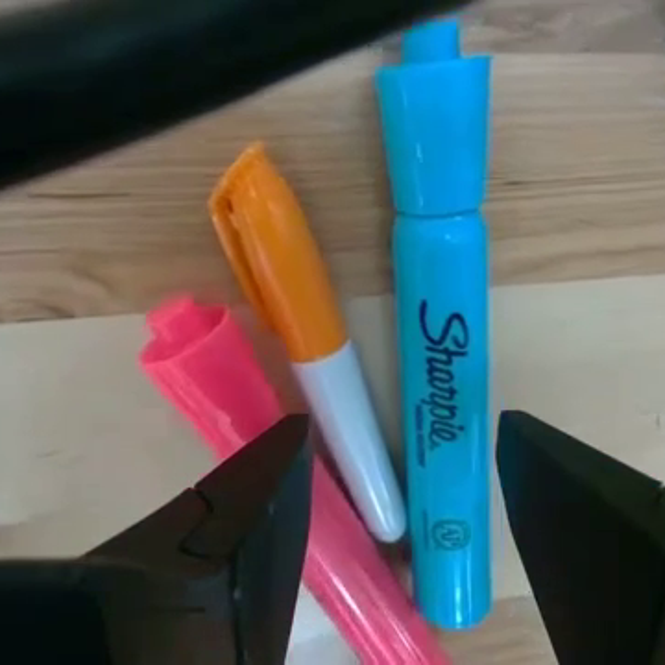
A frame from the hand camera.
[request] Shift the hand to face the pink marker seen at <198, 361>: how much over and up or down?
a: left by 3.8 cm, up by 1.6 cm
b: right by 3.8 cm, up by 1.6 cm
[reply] a
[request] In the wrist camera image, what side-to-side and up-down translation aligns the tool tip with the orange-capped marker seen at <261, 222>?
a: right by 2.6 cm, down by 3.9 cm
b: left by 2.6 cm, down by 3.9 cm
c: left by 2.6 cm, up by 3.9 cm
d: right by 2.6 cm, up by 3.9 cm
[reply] c
